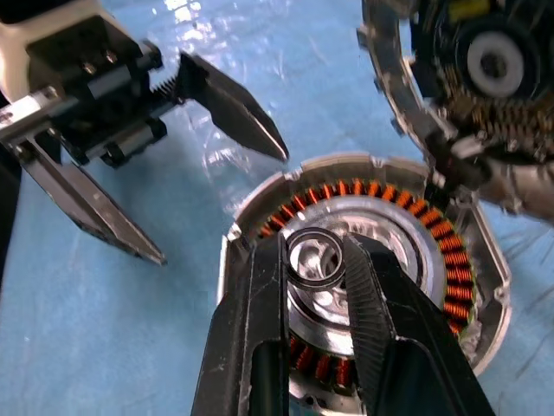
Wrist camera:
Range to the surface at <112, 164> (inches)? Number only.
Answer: 6.8
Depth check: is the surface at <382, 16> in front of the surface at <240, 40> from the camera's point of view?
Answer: Yes.
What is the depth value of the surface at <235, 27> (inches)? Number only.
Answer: 11.5
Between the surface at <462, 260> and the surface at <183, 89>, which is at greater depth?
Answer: surface at <183, 89>
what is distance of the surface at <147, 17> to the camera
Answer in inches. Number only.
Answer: 13.3
